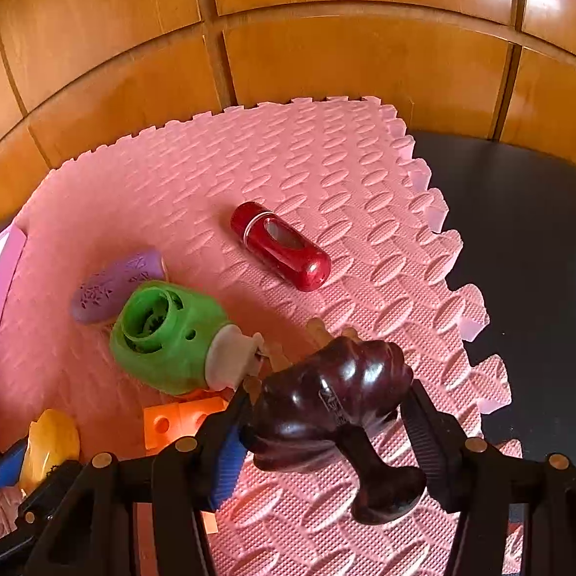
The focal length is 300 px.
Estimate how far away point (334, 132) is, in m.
0.266
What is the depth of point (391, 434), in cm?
12.4
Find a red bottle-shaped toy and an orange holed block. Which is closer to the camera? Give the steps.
Red bottle-shaped toy: at (266, 236), depth ~ 15.8 cm
Orange holed block: at (171, 421), depth ~ 10.8 cm
Compare the depths: 10.8 < 15.8
Closer: orange holed block
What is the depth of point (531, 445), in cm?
12.8
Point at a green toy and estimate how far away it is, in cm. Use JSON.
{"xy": [171, 338], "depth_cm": 11.0}
